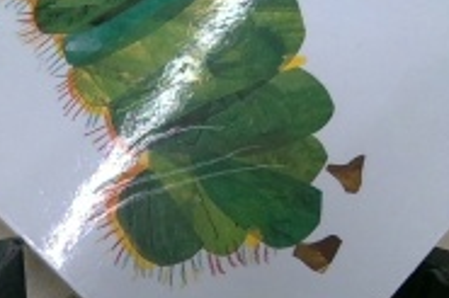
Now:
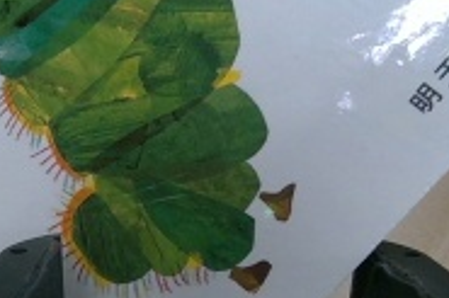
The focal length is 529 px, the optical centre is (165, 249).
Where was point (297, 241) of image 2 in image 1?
[369, 213]
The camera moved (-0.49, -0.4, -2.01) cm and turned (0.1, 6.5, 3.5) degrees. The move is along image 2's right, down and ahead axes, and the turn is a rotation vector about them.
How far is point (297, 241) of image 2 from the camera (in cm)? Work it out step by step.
Same point in image 1: (369, 213)
Lens distortion: small
With the camera's turn undone = (369, 213) rotated by (-0.1, -6.5, -3.5) degrees = (300, 205)
Parallax in y = 205 - 241 = -36 px
Pixels from centre = 205 - 249 = -44 px
Depth = (focal length * move down - pixels from centre * move ahead) / parallax = (529 * (-0.4) - (-44) * (-2.01)) / (-36) = (-211.6 - 88.44) / (-36) = -300.04 / (-36) = 8.3 cm
